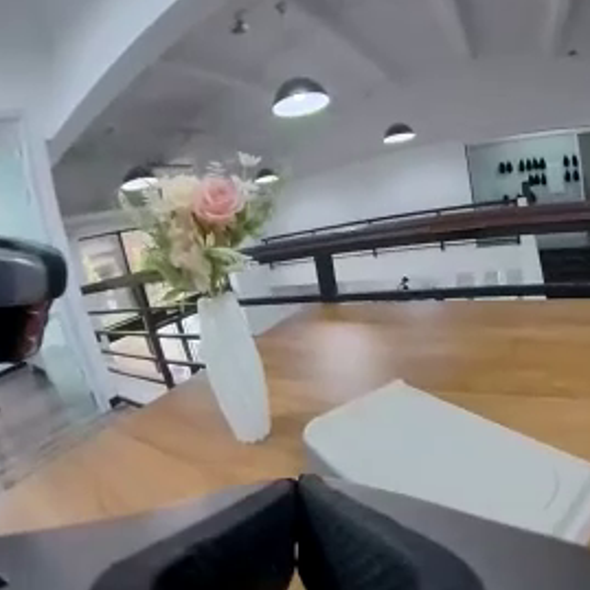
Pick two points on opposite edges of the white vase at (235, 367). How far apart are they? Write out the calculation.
Real size: about 6.6 cm
Opposite edges: (209, 376), (259, 360)
Size in pixels = sqrt((259 - 209)^2 + (376 - 360)^2) = 52 px
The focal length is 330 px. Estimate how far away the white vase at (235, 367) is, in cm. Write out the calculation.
Distance from the camera = focal length * real size / size in pixels = 330 * 6.6 / 52 = 41.9 cm
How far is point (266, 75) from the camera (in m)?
3.719
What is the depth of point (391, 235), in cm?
100.1
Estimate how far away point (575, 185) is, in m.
4.327
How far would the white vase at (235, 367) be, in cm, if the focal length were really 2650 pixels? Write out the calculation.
Distance from the camera = focal length * real size / size in pixels = 2650 * 6.6 / 52 = 336.3 cm
